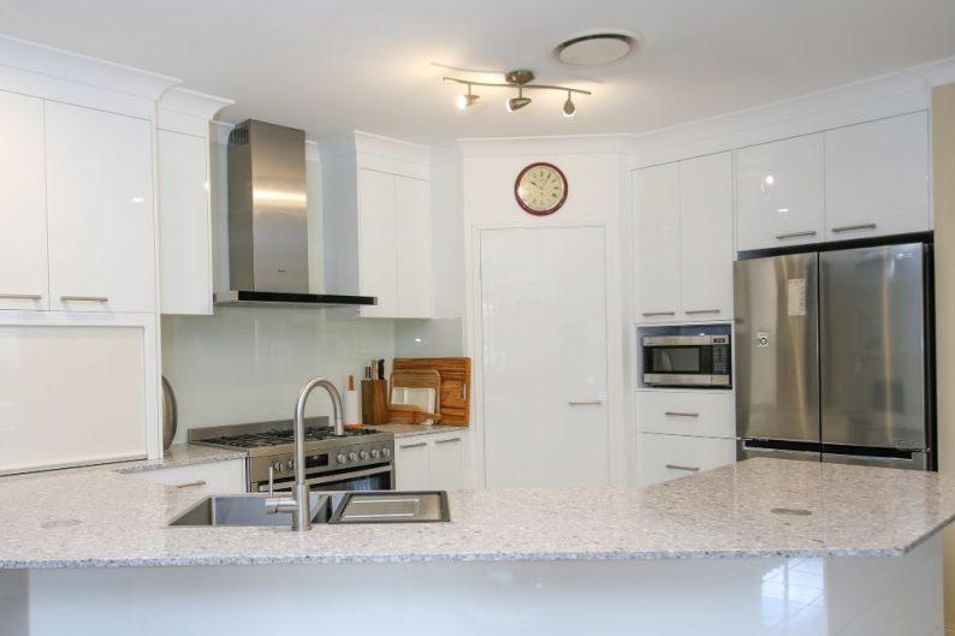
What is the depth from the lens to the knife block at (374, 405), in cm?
443.4
